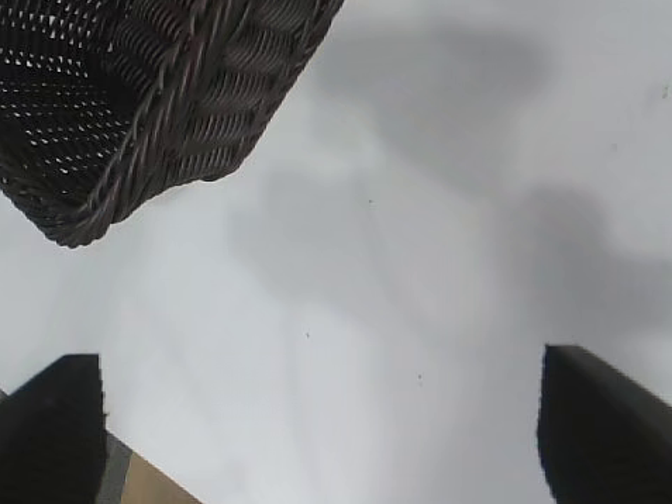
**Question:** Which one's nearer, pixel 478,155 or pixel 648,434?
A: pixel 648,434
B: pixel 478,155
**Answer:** A

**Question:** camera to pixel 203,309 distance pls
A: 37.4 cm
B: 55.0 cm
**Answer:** A

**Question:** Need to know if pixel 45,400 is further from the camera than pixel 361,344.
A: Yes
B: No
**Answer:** B

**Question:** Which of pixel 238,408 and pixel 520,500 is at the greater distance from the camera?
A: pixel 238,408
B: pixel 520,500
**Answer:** A

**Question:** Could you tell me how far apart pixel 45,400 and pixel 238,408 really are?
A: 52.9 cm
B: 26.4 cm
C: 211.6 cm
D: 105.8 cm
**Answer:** B

